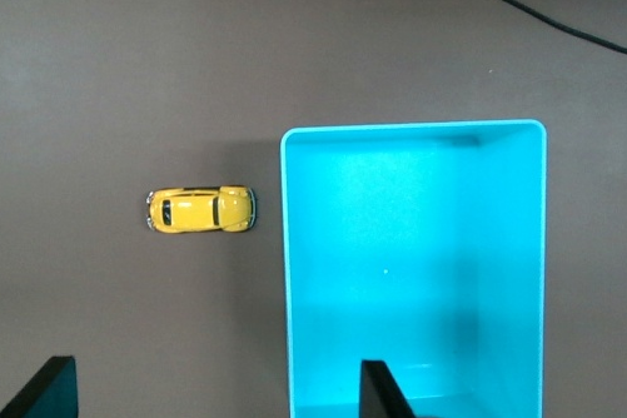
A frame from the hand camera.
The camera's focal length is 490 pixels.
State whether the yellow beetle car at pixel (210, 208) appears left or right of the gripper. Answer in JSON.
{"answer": "left"}

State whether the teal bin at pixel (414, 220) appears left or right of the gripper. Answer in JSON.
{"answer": "right"}

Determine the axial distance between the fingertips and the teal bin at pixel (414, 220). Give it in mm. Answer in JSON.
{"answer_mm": 370}

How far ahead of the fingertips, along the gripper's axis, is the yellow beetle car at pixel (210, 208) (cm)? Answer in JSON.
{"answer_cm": 32.5}

